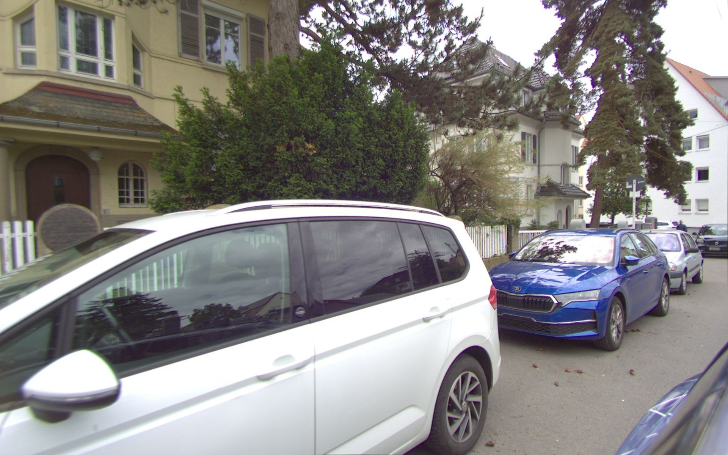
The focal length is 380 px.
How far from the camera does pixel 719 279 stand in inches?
400

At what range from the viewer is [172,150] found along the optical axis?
6.26 m

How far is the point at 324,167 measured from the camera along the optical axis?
6.18 m

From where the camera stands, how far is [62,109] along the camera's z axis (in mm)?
7975

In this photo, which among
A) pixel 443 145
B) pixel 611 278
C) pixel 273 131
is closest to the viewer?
pixel 611 278

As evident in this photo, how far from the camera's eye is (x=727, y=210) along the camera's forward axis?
33.1 metres

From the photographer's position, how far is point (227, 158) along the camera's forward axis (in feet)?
19.1

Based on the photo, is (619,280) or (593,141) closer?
(619,280)

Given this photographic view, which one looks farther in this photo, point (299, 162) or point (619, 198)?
point (619, 198)

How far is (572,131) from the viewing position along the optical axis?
25.8 meters

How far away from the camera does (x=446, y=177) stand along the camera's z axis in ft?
33.9

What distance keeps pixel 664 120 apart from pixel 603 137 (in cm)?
504

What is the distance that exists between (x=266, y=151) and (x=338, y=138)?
1131 mm

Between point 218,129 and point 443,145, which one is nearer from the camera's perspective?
point 218,129

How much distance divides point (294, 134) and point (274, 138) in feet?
1.37

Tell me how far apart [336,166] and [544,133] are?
23007 millimetres

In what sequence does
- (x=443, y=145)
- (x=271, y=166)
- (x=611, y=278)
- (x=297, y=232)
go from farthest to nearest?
(x=443, y=145)
(x=271, y=166)
(x=611, y=278)
(x=297, y=232)

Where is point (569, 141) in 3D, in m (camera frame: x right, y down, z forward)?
(14.33, -5.33, 25.61)

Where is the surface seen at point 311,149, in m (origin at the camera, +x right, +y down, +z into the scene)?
(-0.73, -1.09, 5.76)

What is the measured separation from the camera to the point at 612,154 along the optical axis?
19879 millimetres

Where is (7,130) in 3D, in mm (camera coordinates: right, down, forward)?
(-6686, -1701, 7162)

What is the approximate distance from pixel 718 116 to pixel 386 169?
41920 millimetres

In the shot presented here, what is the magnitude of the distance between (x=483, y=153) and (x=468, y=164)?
0.51 m
